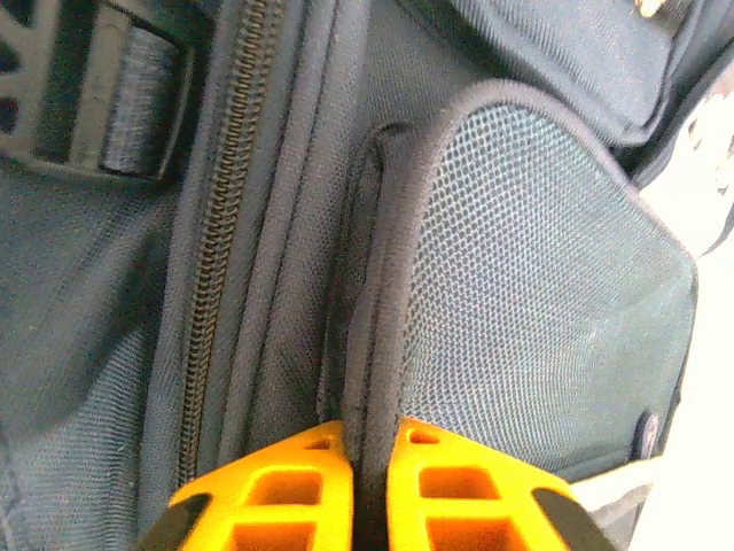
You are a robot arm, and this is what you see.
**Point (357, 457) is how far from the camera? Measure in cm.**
Around 7.2 cm.

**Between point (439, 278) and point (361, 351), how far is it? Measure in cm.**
Around 2.6 cm.

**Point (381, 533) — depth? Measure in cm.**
Around 7.0 cm.

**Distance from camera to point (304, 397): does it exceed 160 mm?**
Nope.

